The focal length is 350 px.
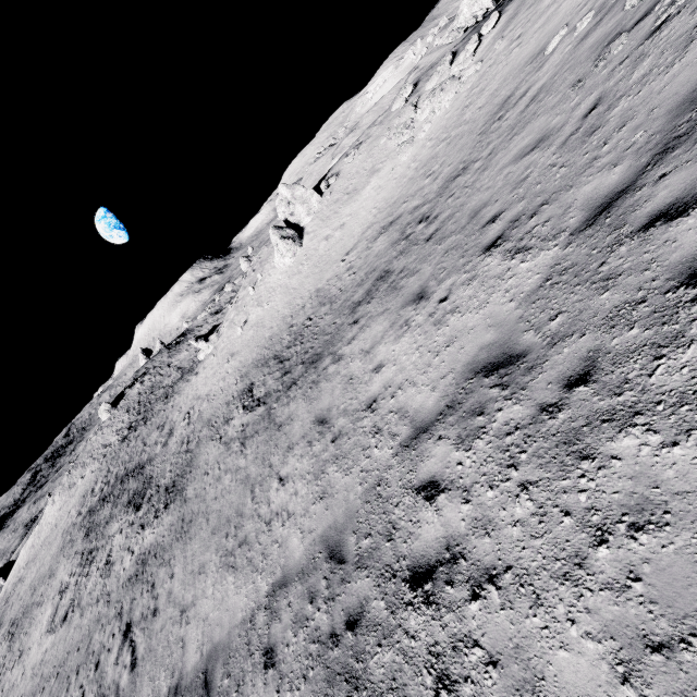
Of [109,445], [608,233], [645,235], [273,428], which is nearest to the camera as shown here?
[645,235]

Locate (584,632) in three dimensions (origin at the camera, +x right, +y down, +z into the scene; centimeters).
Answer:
(167, 201, 247)

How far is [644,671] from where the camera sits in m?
2.11

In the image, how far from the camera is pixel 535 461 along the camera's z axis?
3.52m

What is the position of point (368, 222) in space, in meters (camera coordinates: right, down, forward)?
(1.11, -6.93, 19.20)

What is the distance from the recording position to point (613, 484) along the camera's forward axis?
9.09ft

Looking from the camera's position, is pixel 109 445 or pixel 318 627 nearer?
pixel 318 627

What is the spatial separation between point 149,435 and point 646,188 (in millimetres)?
41329

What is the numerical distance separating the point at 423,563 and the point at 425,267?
732cm

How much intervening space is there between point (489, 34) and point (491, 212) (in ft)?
52.9

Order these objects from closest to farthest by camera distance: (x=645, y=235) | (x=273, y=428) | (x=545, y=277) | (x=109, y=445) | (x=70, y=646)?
(x=645, y=235)
(x=545, y=277)
(x=273, y=428)
(x=70, y=646)
(x=109, y=445)

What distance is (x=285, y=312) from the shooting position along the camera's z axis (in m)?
23.0

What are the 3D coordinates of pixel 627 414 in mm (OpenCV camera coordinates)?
(2355, 555, 2938)

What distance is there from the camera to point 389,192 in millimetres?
18938

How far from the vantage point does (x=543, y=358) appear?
4.15 m

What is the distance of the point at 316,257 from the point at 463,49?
1410 cm

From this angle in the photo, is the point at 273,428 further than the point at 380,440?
Yes

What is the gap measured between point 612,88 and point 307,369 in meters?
11.3

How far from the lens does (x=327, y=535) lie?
6559 mm

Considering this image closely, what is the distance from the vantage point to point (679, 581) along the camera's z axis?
7.12ft

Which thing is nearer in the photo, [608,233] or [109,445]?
[608,233]

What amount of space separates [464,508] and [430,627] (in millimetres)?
1245

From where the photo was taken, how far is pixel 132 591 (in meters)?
14.4
